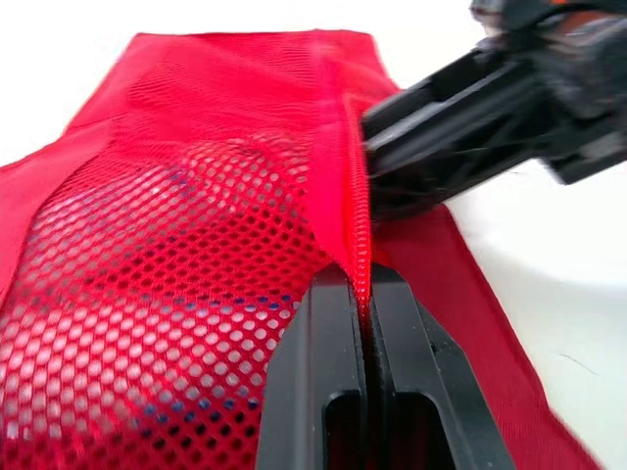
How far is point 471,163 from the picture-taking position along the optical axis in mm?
115

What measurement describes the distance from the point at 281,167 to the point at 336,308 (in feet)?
0.23

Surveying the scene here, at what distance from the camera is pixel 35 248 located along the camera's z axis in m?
0.12

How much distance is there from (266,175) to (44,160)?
10.3cm

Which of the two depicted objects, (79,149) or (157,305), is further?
(79,149)

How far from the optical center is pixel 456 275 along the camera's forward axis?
5.16 inches

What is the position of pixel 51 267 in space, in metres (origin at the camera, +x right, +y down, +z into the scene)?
(-0.078, 0.010, 0.113)

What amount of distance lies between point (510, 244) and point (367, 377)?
0.11 meters

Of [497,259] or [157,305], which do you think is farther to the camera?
[497,259]

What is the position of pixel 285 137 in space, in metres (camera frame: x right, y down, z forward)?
(-0.011, -0.036, 0.142)

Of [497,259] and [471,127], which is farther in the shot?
[497,259]

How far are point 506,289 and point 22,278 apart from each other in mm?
152

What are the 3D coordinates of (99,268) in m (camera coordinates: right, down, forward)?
(-0.063, 0.010, 0.112)

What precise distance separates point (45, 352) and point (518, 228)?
163 millimetres

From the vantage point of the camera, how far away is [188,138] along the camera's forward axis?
6.13 inches

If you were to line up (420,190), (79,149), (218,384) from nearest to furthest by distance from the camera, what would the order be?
(218,384)
(420,190)
(79,149)

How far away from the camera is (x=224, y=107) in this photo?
0.17 metres

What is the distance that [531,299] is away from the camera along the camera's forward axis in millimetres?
129

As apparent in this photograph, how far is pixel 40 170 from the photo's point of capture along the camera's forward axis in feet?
0.50

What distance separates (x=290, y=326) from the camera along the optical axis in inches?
2.67

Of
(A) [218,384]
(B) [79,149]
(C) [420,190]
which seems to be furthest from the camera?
(B) [79,149]

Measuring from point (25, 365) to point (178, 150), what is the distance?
8.5 centimetres

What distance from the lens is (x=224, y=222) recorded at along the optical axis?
0.386ft
